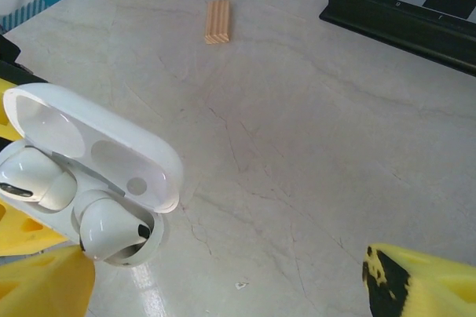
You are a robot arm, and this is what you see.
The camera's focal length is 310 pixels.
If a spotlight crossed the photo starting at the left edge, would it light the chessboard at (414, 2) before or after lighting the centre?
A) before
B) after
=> B
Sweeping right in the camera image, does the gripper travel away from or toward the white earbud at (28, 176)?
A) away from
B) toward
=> A
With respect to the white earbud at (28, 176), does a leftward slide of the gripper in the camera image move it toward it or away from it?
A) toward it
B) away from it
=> A
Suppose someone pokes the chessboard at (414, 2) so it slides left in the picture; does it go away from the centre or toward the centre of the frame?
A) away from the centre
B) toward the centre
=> B
